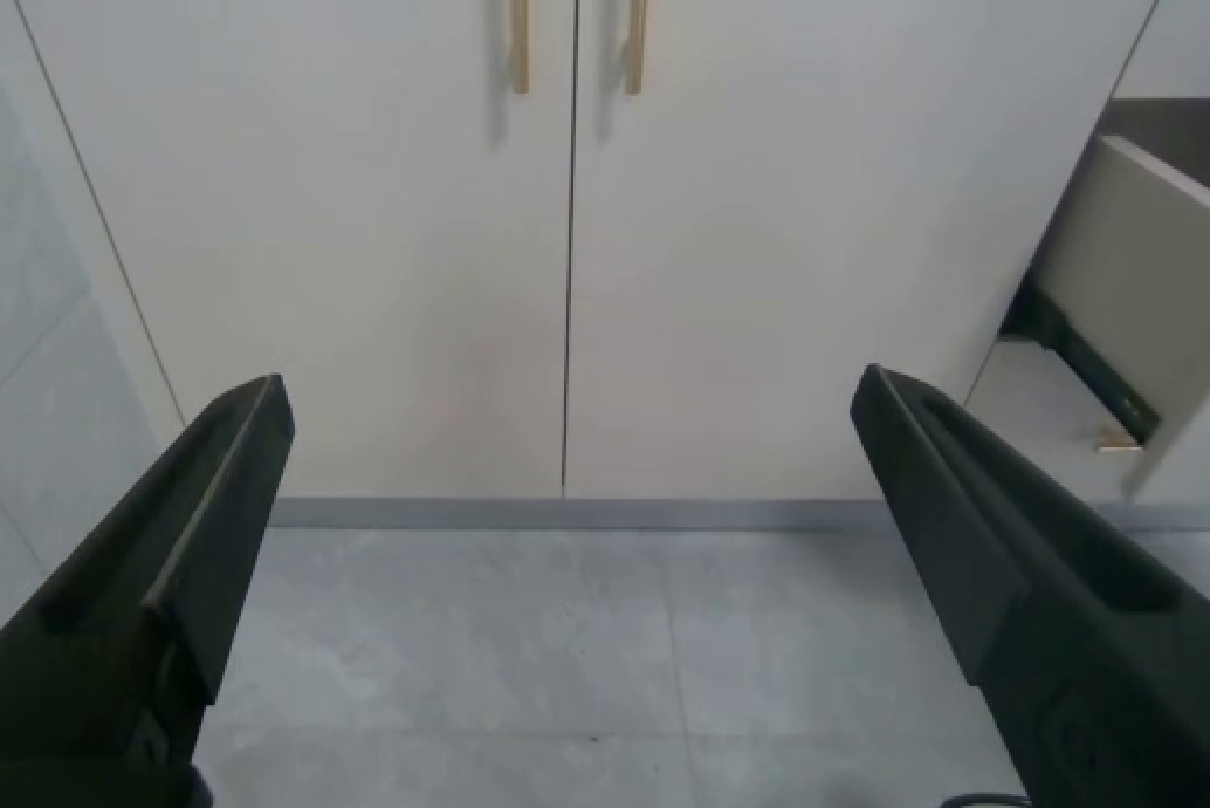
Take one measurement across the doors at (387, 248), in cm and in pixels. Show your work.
True size ≈ 40.4 cm
Edge pixels: (118, 248), (567, 248)
Size in the image = 567 - 118 = 449 px
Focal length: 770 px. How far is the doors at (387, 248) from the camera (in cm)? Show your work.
Depth = focal length * true size / size in the image = 770 * 40.4 / 449 = 69.3 cm
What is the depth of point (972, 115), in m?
0.585
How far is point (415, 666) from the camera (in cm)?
89.3
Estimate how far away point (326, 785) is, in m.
0.789
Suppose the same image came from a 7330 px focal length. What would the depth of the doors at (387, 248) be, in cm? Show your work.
Depth = focal length * true size / size in the image = 7330 * 40.4 / 449 = 659.5 cm
